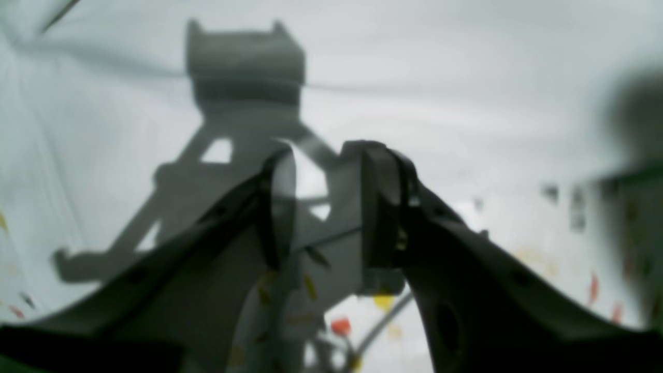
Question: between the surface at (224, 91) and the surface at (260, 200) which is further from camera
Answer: The surface at (224, 91) is more distant.

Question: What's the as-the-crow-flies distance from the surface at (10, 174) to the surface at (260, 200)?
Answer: Looks like 130 mm.

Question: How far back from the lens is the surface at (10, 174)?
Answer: I'd estimate 125 mm.

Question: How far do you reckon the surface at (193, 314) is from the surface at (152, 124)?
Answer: 99 mm

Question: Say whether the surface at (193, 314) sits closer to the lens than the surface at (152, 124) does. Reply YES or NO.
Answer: YES.

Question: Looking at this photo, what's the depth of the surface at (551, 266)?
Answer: Maybe 125 mm.

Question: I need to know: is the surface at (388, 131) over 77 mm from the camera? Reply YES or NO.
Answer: YES.

